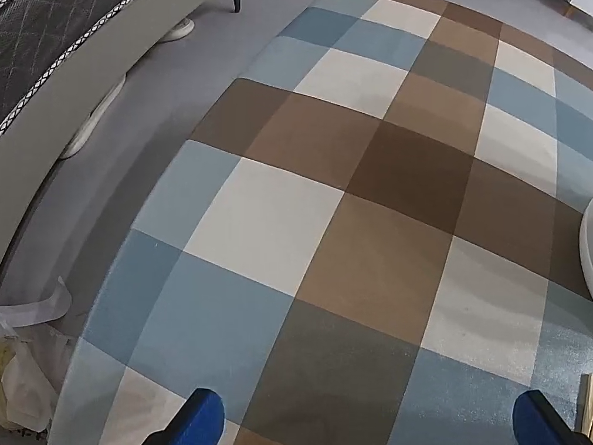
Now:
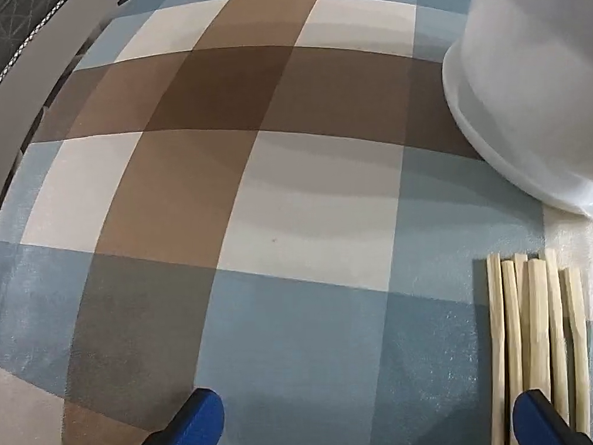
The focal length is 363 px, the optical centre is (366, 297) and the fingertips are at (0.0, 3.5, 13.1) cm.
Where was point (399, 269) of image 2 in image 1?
[537, 372]
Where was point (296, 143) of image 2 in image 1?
[480, 257]
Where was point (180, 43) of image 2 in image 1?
[367, 104]
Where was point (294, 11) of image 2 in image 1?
[468, 115]
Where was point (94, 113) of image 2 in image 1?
[279, 143]
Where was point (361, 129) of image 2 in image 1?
[522, 257]
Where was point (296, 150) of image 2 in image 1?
[480, 263]
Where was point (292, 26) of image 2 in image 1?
[469, 132]
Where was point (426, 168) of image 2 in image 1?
[559, 301]
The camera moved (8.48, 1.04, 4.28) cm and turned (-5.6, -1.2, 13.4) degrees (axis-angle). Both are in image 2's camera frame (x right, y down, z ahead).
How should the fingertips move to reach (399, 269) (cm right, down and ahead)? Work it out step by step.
Same point in image 1: (537, 372)
Lens distortion: too large to triangulate
Depth by eye ≈ 12.7 cm
Right of the camera = (x - centre x) × depth / focal length = (399 - 366) × 12.7 / 363 = 1.2 cm
Down from the camera = (y - centre y) × depth / focal length = (269 - 297) × 12.7 / 363 = -1.0 cm
From the fingertips = (right, down, depth) - fingertips = (1.2, -1.0, 12.7) - (0.0, 3.5, 13.1) = (1.2, -4.5, -0.4) cm
Would the fingertips close on that exact spot? no
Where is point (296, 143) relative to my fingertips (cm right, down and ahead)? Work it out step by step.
Same point in image 1: (480, 257)
Lens distortion: noticeable, but triangulation still works here
Without the rotation = (480, 257) rotated by (5.6, 1.2, -13.4) degrees = (474, 193)
Disparity in x = 474 - 296 = 178 px
Pixels from centre = 474 - 366 = 108 px
Depth = (focal length × move right - pixels from centre × move ahead) / disparity = (363 × 8.48 - 108 × 4.28) / 178 = (3078.24 - 462.24) / 178 = 2616 / 178 = 14.7 cm
Right of the camera ≈ -3.1 cm
Down from the camera ≈ -6.7 cm
From the fingertips = (right, down, depth) - fingertips = (-3.1, -6.7, 14.7) - (0.0, 3.5, 13.1) = (-3.1, -10.2, 1.6) cm
Would the fingertips close on that exact spot? no
